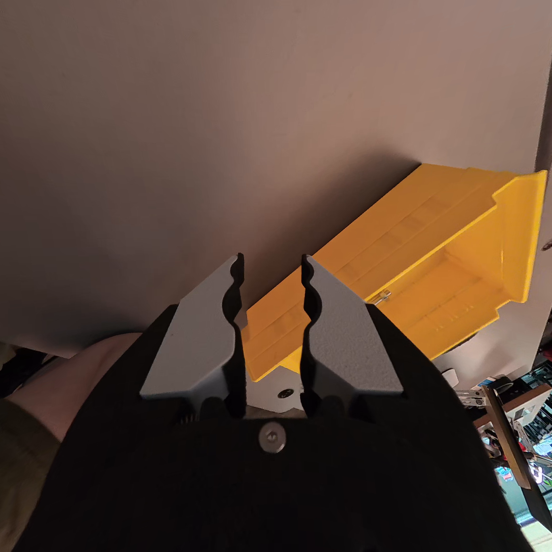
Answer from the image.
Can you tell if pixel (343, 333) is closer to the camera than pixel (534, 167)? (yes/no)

Yes.

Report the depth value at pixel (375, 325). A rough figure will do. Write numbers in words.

Eight centimetres.

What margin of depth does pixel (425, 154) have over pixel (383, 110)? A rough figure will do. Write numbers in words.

Four centimetres.

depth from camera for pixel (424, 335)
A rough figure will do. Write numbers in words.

Thirty-three centimetres.

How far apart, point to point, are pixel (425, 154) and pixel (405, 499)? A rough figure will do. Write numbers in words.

Thirty centimetres.

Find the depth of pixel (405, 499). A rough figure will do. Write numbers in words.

Four centimetres.

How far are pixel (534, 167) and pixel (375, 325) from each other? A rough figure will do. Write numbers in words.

Forty centimetres.

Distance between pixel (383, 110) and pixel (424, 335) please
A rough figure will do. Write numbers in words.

Twenty-nine centimetres.

